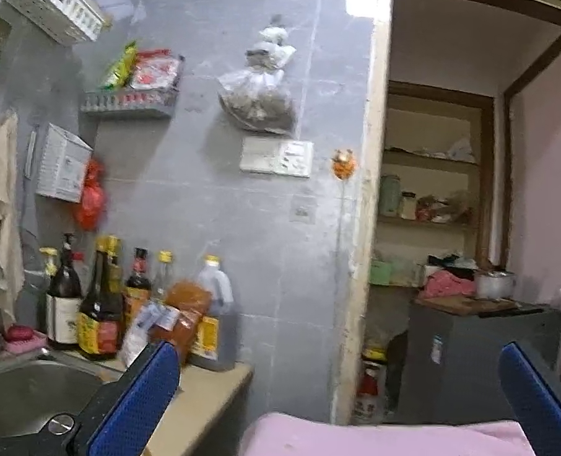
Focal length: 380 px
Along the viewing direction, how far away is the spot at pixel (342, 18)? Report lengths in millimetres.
915mm
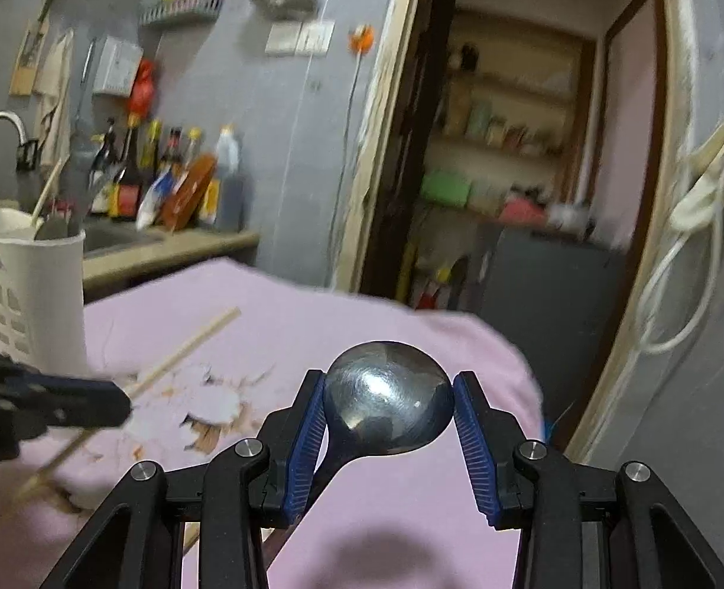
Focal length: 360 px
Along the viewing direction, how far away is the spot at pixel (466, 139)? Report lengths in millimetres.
1825mm
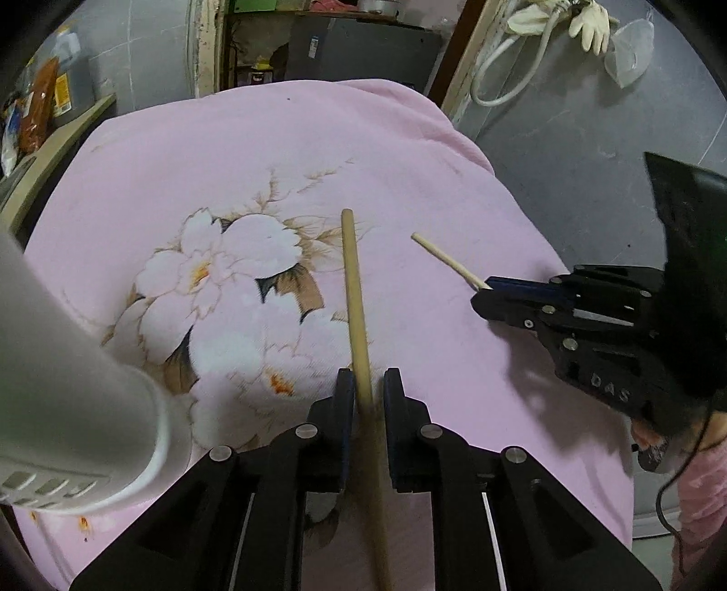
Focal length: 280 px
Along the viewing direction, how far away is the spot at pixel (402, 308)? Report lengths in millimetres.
150mm
